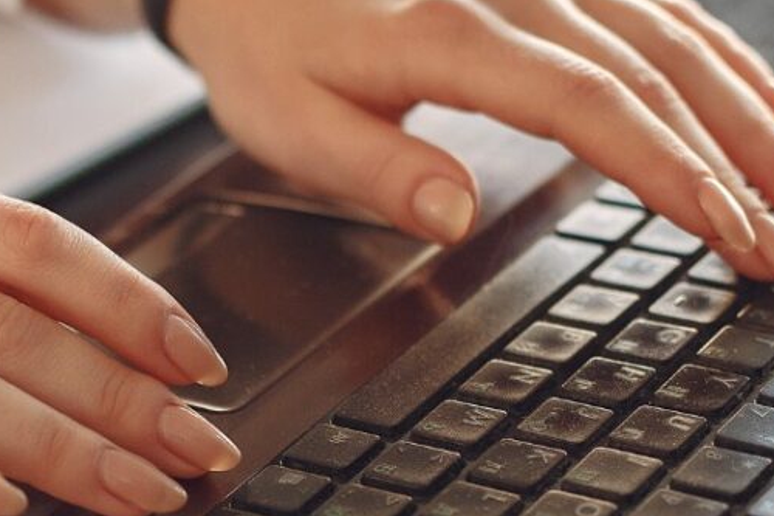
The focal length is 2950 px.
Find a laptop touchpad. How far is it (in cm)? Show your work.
Location: (270, 284)
Edges: (143, 271), (438, 250)
Apparent size = √((438 - 143)² + (271 - 250)²) = 296 px
True size ≈ 6.4 cm
Depth = focal length × true size / apparent size = 2950 × 6.4 / 296 = 63.8 cm
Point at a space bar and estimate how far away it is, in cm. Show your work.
Location: (468, 332)
Edges: (341, 420), (592, 244)
Apparent size = √((592 - 341)² + (420 - 244)²) = 307 px
True size ≈ 6.1 cm
Depth = focal length × true size / apparent size = 2950 × 6.1 / 307 = 58.6 cm
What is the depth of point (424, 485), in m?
0.540
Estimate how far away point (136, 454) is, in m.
0.556
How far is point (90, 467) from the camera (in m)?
0.550
